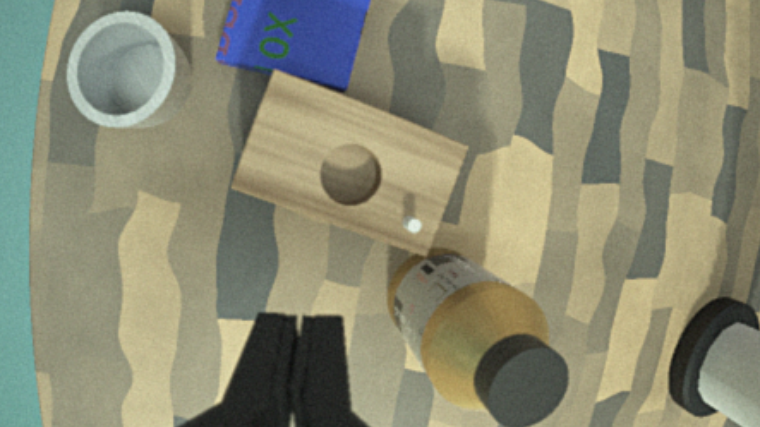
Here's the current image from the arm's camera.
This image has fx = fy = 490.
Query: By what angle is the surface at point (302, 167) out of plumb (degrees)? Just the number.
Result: 90
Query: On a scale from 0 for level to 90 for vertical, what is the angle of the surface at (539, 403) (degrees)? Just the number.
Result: 0
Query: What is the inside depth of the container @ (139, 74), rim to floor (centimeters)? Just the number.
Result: 4.0
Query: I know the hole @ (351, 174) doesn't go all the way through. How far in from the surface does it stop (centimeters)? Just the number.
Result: 1.2
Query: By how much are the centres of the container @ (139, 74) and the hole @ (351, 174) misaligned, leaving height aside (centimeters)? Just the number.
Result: 9.7
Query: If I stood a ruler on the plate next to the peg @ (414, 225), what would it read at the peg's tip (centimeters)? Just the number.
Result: 0.8
